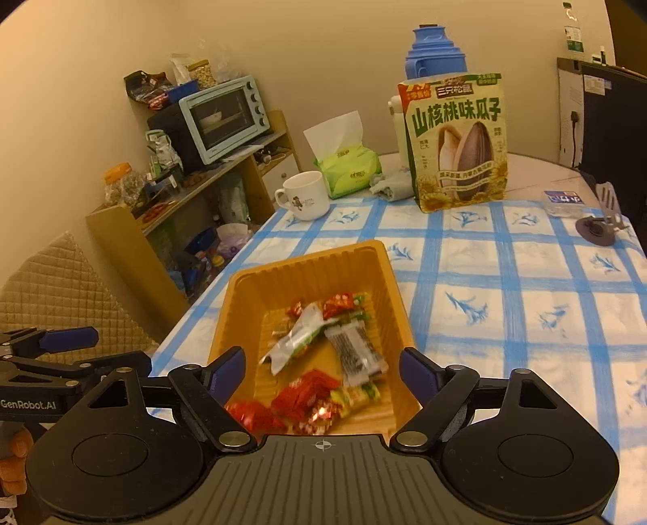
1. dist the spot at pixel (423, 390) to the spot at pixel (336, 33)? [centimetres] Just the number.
130.0
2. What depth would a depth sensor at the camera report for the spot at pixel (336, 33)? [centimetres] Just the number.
90.8
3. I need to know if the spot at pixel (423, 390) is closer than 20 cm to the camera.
Yes.
